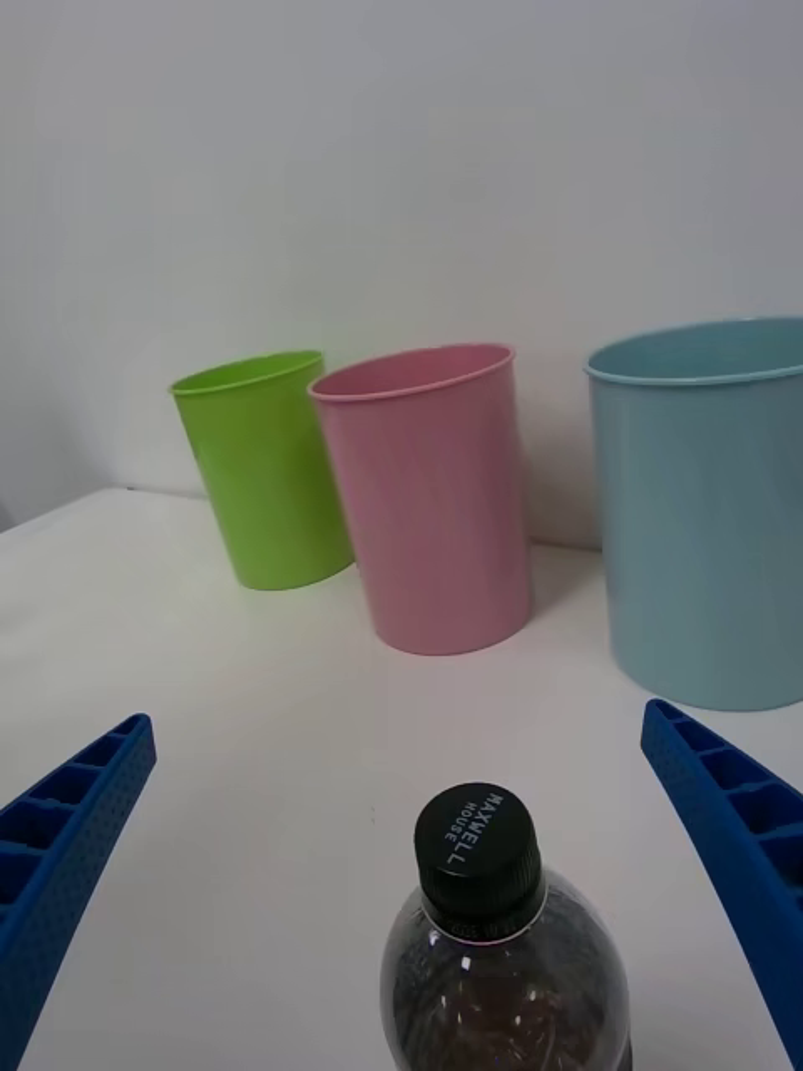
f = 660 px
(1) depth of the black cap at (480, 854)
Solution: 15.2 cm from the camera.
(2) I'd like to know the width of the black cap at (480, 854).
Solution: 2.9 cm or so.
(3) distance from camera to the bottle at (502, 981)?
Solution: The depth is 15.9 cm.
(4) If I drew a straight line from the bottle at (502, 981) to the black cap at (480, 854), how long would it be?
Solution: They're about 3.6 cm apart.
